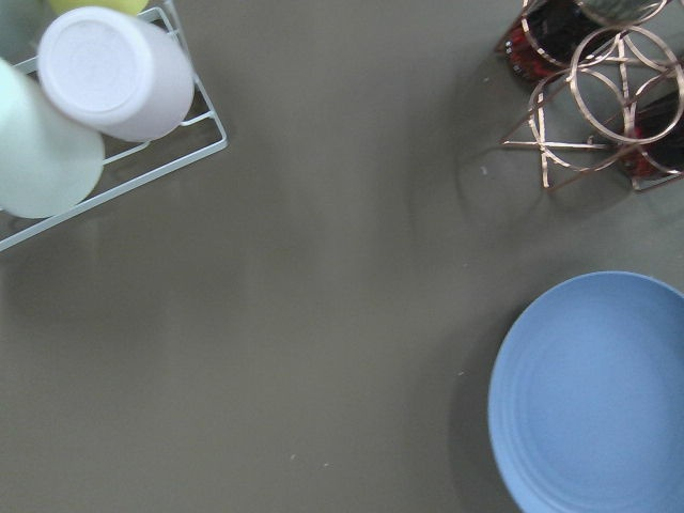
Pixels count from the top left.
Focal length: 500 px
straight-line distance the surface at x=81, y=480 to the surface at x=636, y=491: 44.2 cm.
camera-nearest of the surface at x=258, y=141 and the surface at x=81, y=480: The surface at x=81, y=480.
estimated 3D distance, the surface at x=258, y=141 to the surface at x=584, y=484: 39.8 cm.
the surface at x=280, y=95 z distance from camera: 43.2 cm.
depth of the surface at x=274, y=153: 42.4 cm.
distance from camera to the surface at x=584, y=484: 41.3 cm.
